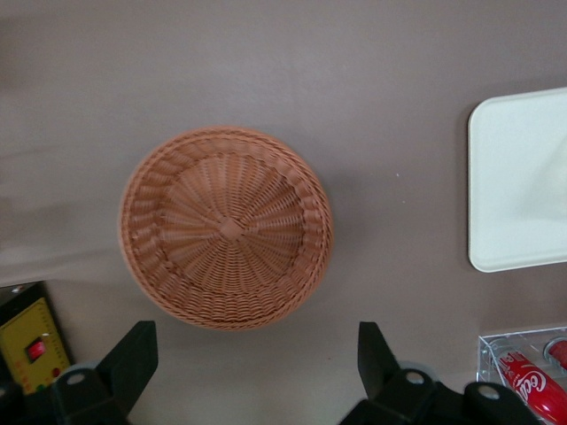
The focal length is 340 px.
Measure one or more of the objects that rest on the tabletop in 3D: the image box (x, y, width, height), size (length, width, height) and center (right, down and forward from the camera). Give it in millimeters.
1. round wicker basket: [120, 127, 213, 203], [281, 280, 56], [-82, 24, 497] mm

